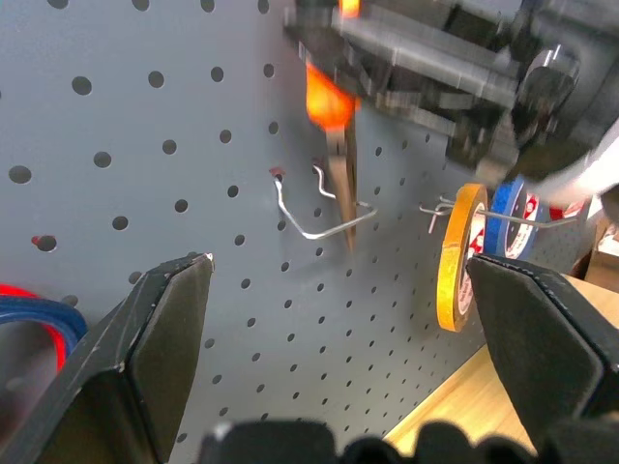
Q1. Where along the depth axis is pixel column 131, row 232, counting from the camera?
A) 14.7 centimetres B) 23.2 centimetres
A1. A)

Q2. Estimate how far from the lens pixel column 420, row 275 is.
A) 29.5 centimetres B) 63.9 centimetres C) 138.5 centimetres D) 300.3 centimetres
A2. A)

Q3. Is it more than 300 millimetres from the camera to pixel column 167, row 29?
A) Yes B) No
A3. B)

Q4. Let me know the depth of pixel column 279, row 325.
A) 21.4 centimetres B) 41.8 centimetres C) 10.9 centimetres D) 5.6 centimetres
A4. A)

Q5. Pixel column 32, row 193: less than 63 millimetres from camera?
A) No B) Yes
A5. A)

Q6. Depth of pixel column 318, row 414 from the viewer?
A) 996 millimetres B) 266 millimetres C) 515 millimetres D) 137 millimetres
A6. B)

